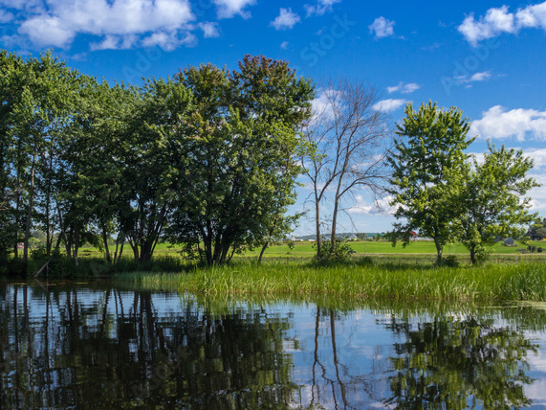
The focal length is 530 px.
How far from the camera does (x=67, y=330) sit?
14.6 meters

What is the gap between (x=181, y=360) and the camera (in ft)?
35.2

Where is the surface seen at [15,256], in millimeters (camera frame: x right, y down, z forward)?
(-21695, 4308, 43235)

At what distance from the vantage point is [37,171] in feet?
140

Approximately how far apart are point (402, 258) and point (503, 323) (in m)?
36.8

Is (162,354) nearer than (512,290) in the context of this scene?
Yes

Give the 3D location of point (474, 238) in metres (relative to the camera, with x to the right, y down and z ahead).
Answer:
(14.00, 2.34, 38.34)

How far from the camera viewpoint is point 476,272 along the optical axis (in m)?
24.4

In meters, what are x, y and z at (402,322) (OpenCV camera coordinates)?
(3.95, 3.63, 16.68)

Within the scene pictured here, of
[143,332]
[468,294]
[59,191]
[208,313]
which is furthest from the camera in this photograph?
[59,191]

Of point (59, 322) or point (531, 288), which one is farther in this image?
point (531, 288)

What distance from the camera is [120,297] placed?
82.5 feet

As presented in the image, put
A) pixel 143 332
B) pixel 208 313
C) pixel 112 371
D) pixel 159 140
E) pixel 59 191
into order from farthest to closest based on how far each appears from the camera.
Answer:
pixel 59 191, pixel 159 140, pixel 208 313, pixel 143 332, pixel 112 371

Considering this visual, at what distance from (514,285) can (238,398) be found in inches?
717

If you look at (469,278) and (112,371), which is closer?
(112,371)

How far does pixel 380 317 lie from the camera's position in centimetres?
1777

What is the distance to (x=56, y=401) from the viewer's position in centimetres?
766

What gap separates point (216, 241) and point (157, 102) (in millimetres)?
11432

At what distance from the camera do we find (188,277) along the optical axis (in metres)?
29.4

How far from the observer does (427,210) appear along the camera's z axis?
41.2 meters

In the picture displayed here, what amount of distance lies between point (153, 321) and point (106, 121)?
26.1 meters

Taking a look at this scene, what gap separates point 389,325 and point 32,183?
115 feet

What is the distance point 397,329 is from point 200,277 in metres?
14.7
